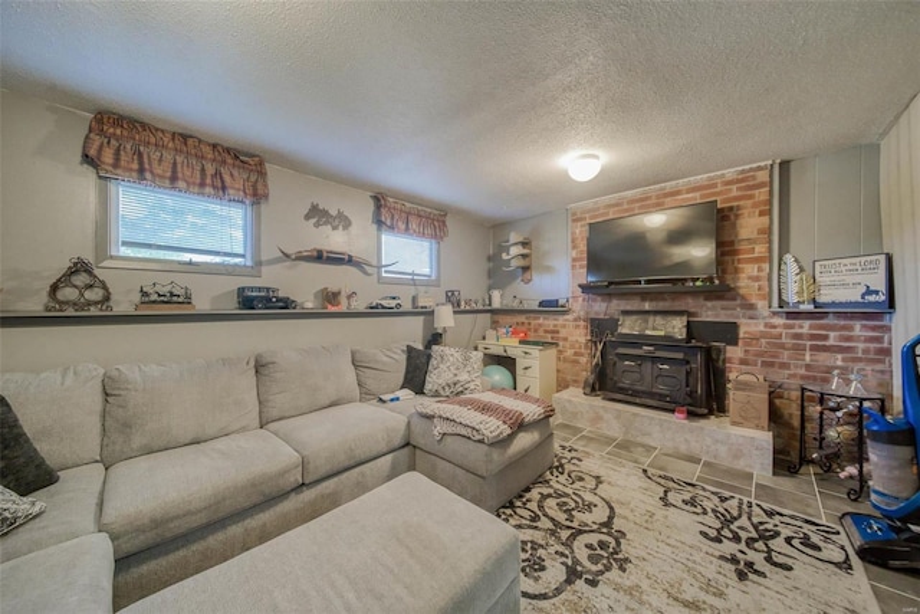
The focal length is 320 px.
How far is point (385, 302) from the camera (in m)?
3.314
